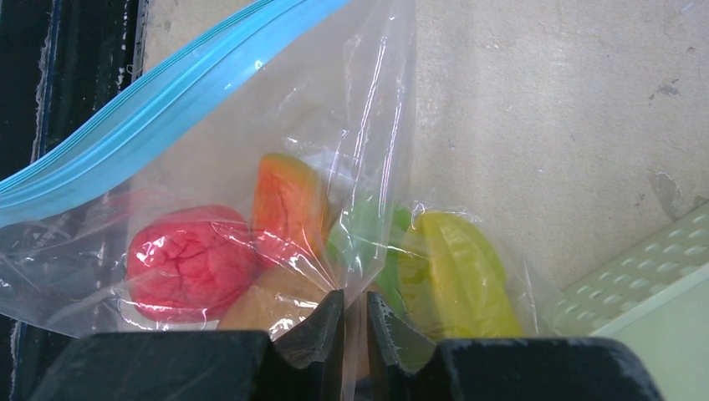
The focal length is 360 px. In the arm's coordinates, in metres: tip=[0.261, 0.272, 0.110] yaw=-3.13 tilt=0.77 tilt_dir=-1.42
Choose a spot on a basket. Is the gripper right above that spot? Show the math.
Basket: pixel (660, 276)
Going straight down, the gripper lands at: (375, 261)
Offset right in the image: about 0.136 m
Offset up in the image: about 0.002 m
Image right, in the arm's axes = (cos(yaw), sin(yaw)) = (cos(-3.13), sin(-3.13)) = (-1.000, -0.012)
Image up, in the arm's axes = (-sin(yaw), cos(yaw)) = (0.012, -1.000)
Move = offset right * image right + offset up * image up = 0.136 * (-1.000, -0.012) + 0.002 * (0.012, -1.000) = (-0.136, -0.004) m
Target = tip + move = (0.261, 0.272) + (-0.136, -0.004) = (0.125, 0.268) m
Distance to move = sqrt((-0.136)^2 + (-0.004)^2) = 0.136 m
Lined up (within 0.02 m)? 0.136 >= 0.02, so no
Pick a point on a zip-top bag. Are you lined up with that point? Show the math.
Zip-top bag: pixel (251, 118)
Going straight down, the gripper lands at: (375, 261)
Offset right in the image: about -0.090 m
Offset up in the image: about 0.102 m
Image right, in the arm's axes = (cos(yaw), sin(yaw)) = (cos(-3.13), sin(-3.13)) = (-1.000, -0.012)
Image up, in the arm's axes = (-sin(yaw), cos(yaw)) = (0.012, -1.000)
Move = offset right * image right + offset up * image up = -0.090 * (-1.000, -0.012) + 0.102 * (0.012, -1.000) = (0.091, -0.101) m
Target = tip + move = (0.261, 0.272) + (0.091, -0.101) = (0.352, 0.171) m
Distance to move = sqrt(0.091^2 + (-0.101)^2) = 0.136 m
Lined up (within 0.02 m)? 0.136 >= 0.02, so no
